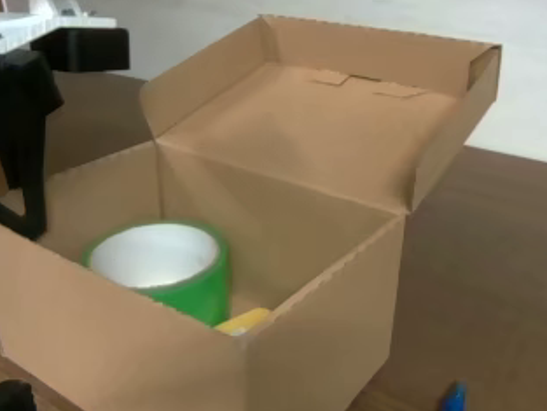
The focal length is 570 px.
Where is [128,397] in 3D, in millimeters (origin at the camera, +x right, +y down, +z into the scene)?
(-69, 92, 278)

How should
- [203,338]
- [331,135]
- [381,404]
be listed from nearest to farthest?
1. [203,338]
2. [381,404]
3. [331,135]

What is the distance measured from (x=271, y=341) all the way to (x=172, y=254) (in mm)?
181

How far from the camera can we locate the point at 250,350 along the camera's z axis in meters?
0.213

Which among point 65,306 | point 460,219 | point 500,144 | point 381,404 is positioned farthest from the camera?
point 500,144

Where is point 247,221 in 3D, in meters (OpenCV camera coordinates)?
(-0.016, 0.010, 0.373)

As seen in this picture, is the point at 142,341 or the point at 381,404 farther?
the point at 381,404

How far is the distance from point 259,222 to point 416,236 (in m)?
0.163

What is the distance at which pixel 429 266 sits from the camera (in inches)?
16.85

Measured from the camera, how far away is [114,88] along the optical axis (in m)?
0.841

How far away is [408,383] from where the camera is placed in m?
0.327

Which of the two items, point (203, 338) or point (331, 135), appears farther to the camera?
point (331, 135)

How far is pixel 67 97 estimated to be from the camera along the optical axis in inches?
32.01

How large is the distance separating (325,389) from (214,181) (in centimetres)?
16.0

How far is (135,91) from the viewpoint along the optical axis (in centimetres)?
82.3

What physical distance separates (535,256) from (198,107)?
0.285 metres

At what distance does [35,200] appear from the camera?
1.046 ft

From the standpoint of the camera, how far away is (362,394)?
1.056 ft

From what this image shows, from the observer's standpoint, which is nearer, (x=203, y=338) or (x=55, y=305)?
(x=203, y=338)

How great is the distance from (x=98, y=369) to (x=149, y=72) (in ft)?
2.122

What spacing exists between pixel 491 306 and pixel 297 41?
9.65 inches

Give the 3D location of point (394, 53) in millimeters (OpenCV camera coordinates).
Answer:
(87, -109, 400)

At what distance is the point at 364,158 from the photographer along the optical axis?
35.1cm
